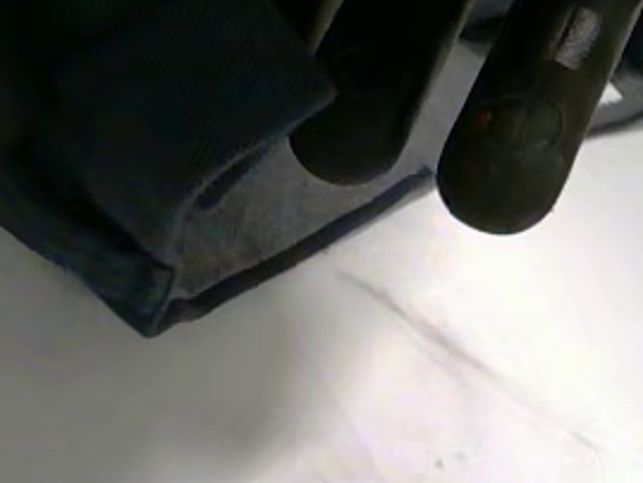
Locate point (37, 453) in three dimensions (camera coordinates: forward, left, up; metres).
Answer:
(0.131, 0.040, -0.030)

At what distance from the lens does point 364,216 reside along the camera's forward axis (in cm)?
22.0

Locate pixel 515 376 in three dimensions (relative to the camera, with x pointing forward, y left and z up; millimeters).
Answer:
(225, -44, -31)

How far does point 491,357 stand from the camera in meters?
0.223

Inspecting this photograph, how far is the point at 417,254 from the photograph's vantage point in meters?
0.227

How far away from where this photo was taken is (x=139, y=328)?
0.156 meters

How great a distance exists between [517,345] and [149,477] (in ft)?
0.384

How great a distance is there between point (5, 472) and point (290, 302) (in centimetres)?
7.4

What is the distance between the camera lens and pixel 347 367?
7.38 inches

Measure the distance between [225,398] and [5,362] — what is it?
0.133 ft

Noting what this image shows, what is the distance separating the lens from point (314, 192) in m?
0.213

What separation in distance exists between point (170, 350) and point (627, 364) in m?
0.151

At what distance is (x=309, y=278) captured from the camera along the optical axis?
19.5 cm

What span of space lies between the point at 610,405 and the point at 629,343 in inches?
1.31

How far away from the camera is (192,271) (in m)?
0.172

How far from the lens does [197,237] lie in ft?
0.583

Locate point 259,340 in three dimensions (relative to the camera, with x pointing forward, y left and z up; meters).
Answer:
(0.175, 0.012, -0.018)

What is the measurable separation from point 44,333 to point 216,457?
0.034 meters
